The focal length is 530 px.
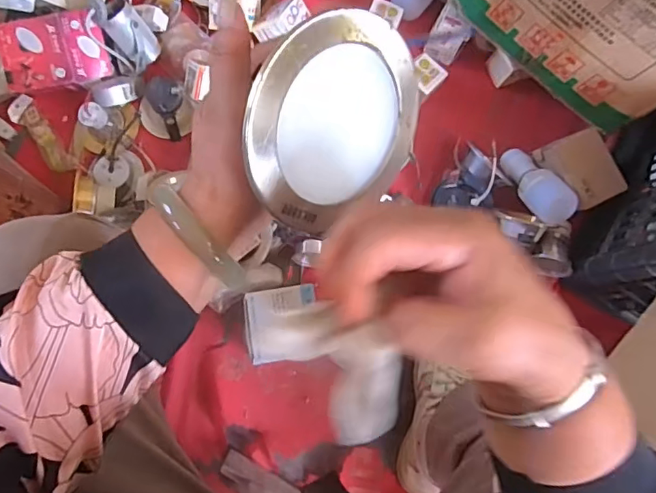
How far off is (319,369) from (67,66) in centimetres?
59.7

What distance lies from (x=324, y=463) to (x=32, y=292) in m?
0.583

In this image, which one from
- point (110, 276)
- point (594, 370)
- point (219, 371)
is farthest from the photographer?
point (219, 371)

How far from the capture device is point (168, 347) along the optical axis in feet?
1.006

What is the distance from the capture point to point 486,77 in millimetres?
926

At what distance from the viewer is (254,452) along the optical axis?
0.763 metres

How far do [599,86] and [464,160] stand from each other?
20.4cm

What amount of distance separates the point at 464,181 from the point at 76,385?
0.680 meters

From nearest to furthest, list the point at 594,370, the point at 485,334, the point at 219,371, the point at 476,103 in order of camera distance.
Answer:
1. the point at 485,334
2. the point at 594,370
3. the point at 219,371
4. the point at 476,103

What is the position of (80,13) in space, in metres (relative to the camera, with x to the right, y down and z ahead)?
(-0.376, -0.352, 0.757)

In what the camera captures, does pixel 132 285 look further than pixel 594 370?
Yes

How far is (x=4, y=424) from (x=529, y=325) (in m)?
0.249

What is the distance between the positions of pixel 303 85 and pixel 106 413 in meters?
0.206

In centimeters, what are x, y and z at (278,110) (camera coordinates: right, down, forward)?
(-2.4, -6.6, 25.0)

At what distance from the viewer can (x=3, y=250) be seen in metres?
0.334

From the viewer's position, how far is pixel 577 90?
75.5cm

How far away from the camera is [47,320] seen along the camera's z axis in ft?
0.895

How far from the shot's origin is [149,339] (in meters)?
0.290

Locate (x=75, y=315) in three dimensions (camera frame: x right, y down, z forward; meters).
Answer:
(-0.133, 0.035, 0.273)

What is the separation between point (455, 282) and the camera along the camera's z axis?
228 millimetres

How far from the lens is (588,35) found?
68.2 centimetres

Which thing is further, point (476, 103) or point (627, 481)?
point (476, 103)
